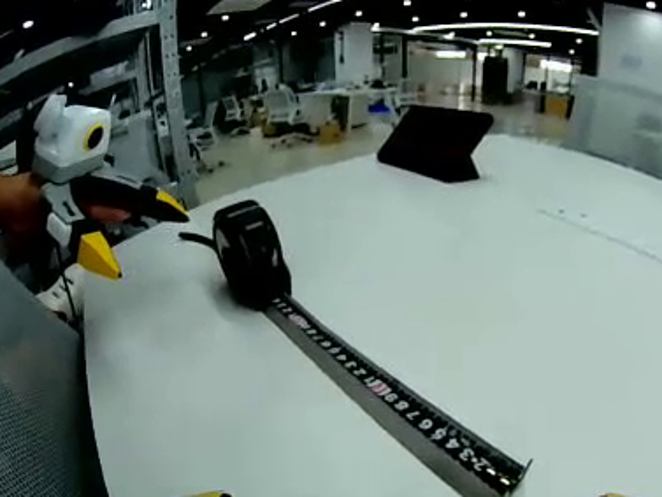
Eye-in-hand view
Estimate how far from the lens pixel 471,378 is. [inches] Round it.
9
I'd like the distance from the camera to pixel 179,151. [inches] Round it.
38
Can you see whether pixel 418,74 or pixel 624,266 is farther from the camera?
pixel 418,74
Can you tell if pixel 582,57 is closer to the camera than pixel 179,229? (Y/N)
N
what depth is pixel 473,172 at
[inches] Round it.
24
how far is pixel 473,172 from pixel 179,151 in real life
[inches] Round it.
31
